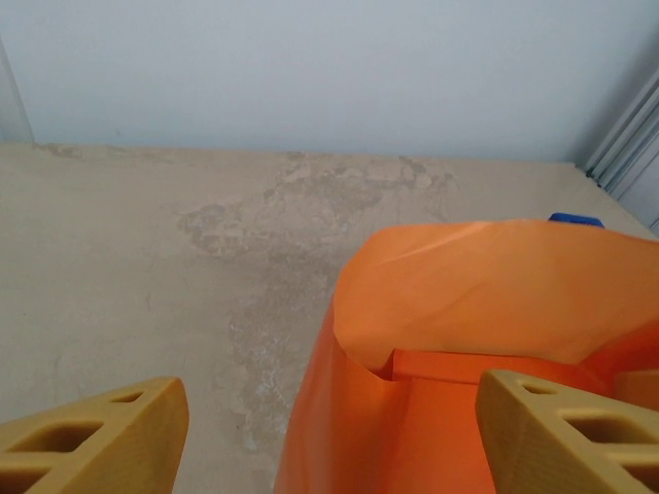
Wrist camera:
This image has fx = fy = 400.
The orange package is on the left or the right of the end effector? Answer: right
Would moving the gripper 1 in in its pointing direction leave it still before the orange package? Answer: Yep.
